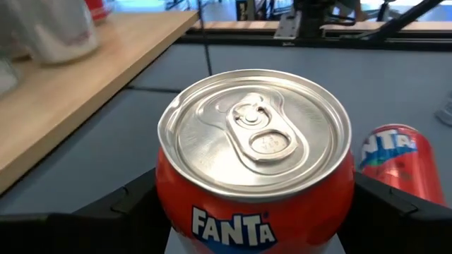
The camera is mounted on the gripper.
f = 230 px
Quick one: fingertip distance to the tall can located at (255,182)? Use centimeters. 5.3 cm
